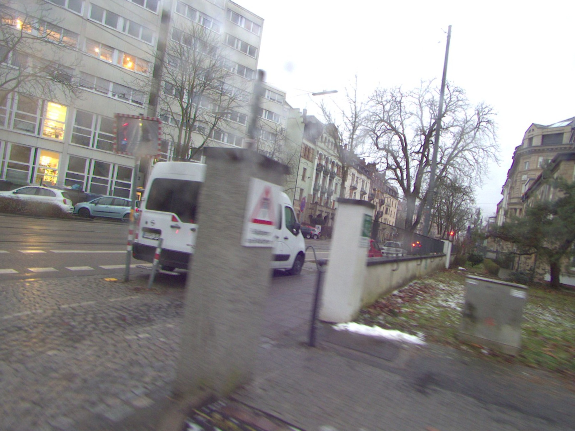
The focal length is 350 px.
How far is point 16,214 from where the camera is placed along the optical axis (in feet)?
57.7

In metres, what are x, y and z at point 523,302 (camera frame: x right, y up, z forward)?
(3.30, -1.17, 4.71)

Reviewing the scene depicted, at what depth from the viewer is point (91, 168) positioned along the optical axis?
31.5 metres

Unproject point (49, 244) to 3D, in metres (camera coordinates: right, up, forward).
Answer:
(-6.61, -0.79, 10.33)

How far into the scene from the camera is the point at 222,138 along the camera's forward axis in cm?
4389

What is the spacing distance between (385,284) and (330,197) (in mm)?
63253

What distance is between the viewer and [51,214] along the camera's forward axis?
19.2 m

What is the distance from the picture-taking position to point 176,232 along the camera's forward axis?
24.4 ft

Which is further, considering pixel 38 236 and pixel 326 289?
pixel 38 236

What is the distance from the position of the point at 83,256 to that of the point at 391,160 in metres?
27.8

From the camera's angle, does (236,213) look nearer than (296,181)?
Yes

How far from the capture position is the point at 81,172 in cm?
3502

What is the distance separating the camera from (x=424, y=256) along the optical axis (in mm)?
12885

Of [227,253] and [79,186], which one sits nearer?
[227,253]

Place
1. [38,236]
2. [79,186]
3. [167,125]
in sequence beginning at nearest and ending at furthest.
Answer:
[38,236] → [79,186] → [167,125]

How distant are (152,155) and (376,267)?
4.66m

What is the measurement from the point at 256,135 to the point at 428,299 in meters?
6.73

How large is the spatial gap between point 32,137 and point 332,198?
50.9 m

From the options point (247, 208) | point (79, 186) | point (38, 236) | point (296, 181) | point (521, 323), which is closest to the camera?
point (247, 208)

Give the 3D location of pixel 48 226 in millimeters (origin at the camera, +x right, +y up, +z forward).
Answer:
(-9432, -447, 14716)

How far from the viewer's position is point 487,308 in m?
4.93

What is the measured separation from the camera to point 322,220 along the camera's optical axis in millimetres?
57356

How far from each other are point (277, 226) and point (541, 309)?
9.88 metres
